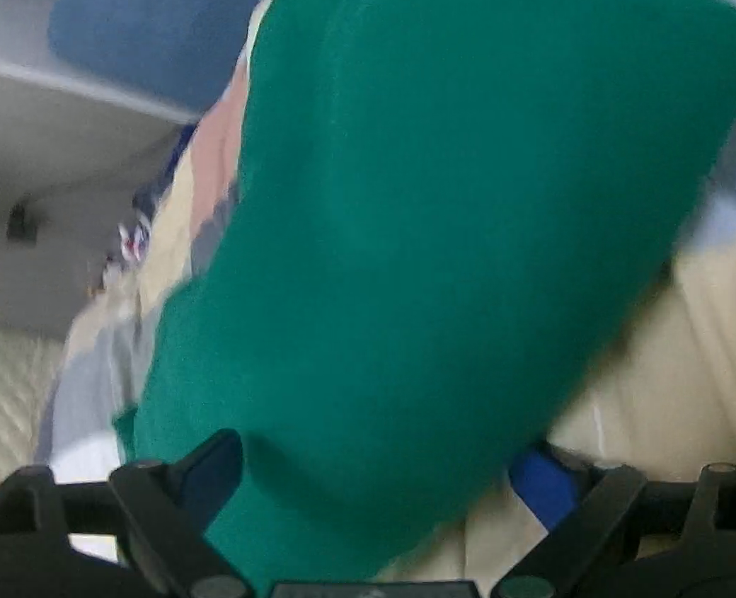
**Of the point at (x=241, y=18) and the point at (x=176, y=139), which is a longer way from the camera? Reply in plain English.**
The more distant is the point at (x=176, y=139).

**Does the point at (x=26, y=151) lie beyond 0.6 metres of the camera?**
Yes

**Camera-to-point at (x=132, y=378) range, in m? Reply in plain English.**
Somewhere near 0.646 metres.

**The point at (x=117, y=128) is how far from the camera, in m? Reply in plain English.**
The depth is 1.247 metres.

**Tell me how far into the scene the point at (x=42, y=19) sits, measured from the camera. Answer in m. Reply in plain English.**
The camera is 1.219 metres from the point at (x=42, y=19).

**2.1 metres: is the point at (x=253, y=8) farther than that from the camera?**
No

